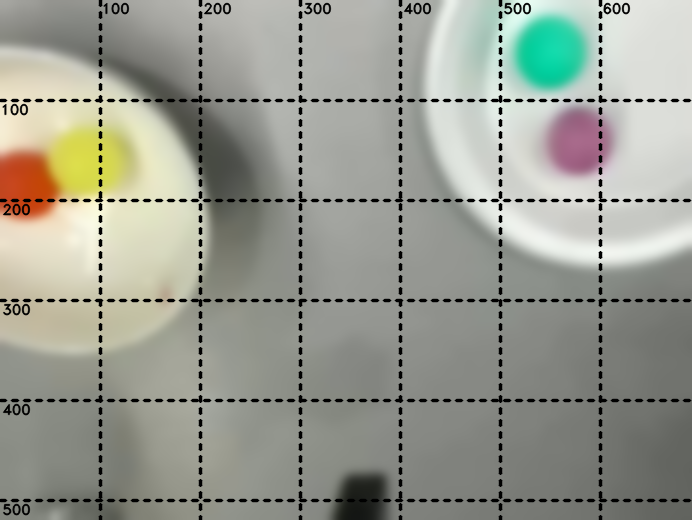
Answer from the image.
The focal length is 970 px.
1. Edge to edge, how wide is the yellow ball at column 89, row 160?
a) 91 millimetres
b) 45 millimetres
b)
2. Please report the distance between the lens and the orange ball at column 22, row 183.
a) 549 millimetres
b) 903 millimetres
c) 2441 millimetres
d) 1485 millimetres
a)
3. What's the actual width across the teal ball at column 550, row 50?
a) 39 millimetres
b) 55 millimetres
a)
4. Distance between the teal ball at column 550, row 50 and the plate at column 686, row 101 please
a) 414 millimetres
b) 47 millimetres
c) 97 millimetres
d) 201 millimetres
c)
